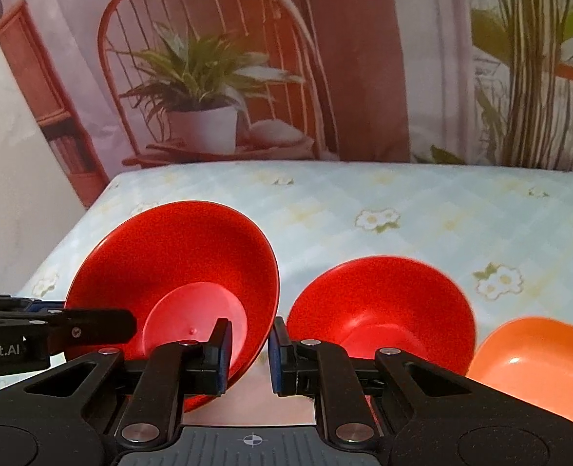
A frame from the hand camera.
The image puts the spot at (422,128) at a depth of 0.483 m.
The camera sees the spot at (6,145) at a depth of 0.815 m.
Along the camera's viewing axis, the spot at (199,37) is 0.490 m out.
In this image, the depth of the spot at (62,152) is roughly 0.793 m.
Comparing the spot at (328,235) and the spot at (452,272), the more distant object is the spot at (328,235).
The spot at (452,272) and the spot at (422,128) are 0.264 m apart.
